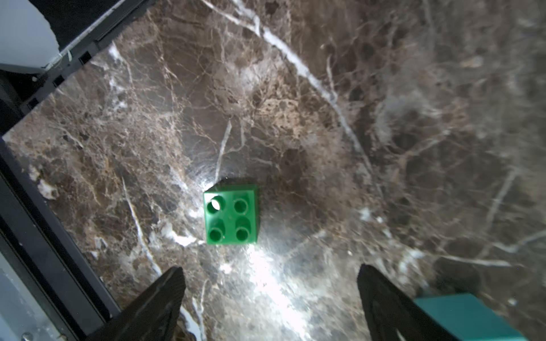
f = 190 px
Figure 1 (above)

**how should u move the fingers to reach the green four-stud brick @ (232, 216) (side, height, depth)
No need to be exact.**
Left by 22 mm, up by 10 mm, forward by 28 mm

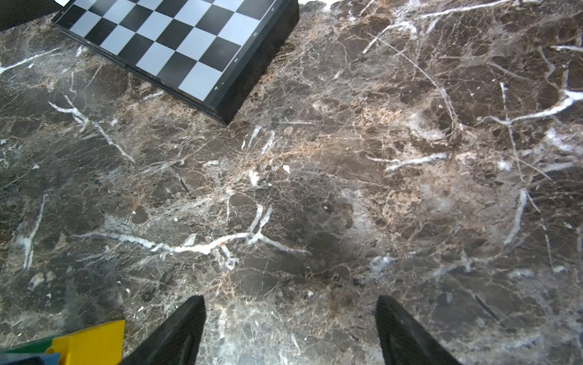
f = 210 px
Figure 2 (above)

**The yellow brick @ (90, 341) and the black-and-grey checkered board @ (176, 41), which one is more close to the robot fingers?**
The yellow brick

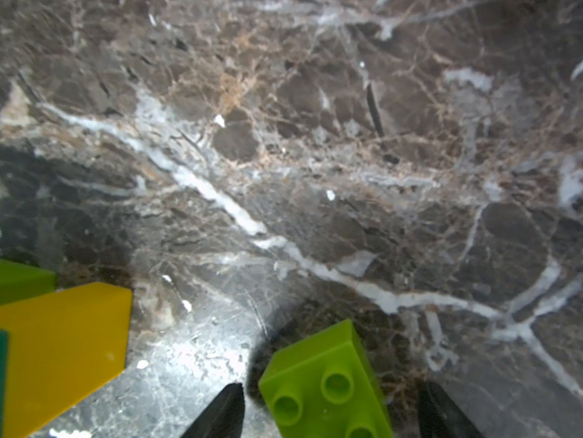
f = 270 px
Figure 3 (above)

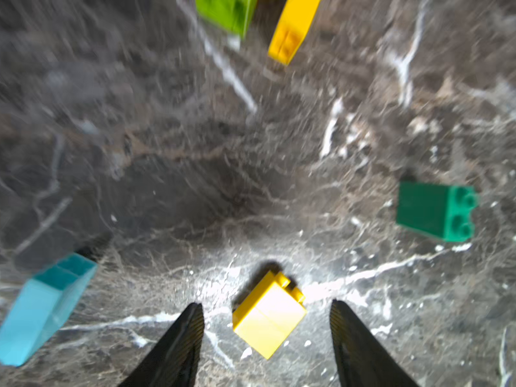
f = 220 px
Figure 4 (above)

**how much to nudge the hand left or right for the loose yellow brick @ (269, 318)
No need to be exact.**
Right by 4 mm

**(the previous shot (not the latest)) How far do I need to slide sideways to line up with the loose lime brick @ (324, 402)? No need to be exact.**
Left by 1 mm

